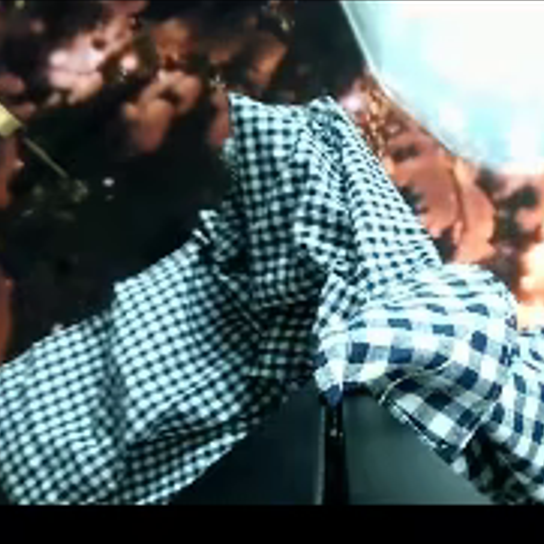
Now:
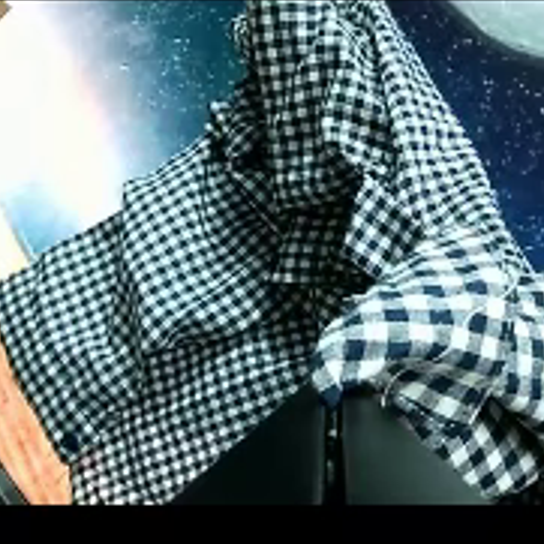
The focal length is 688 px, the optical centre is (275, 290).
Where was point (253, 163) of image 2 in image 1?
[239, 267]
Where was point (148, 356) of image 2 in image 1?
[131, 447]
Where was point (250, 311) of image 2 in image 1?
[231, 404]
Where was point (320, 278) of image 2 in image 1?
[295, 372]
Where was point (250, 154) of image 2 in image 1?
[236, 259]
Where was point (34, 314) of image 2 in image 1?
[21, 406]
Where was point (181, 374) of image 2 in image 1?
[162, 465]
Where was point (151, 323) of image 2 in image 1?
[136, 414]
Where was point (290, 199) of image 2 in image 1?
[267, 298]
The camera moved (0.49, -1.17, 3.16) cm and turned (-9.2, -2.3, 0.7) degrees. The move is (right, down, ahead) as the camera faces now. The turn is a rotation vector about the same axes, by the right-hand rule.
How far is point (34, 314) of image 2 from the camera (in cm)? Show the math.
Same point in image 1: (21, 406)
Lens distortion: small
Without the rotation = (21, 406) rotated by (9.2, 2.3, -0.7) degrees = (56, 296)
Disparity in x = 56 - 34 = 22 px
Pixels from centre = 56 - 275 = -219 px
Depth = (focal length * move right - pixels from centre * move ahead) / disparity = (688 * 0.49 - (-219) * 3.16) / 22 = (337.12 - (-692.04)) / 22 = 1029.16 / 22 = 46.8 cm
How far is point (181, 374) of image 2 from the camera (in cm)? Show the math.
Same point in image 1: (162, 465)
Lens distortion: small
Without the rotation = (162, 465) rotated by (9.2, 2.3, -0.7) degrees = (194, 352)
Disparity in y = 352 - 374 = -22 px
Pixels from centre = 352 - 290 = 62 px
Depth = (focal length * move down - pixels from centre * move ahead) / disparity = (688 * (-1.17) - 62 * 3.16) / (-22) = (-804.96 - 195.92) / (-22) = -1000.88 / (-22) = 45.5 cm
